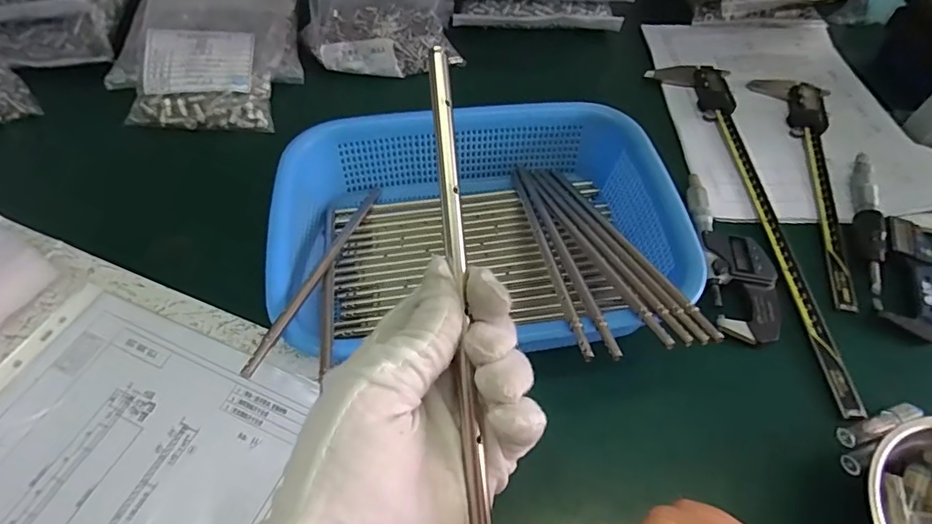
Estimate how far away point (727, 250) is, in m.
0.412
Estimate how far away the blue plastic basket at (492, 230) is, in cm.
38.3
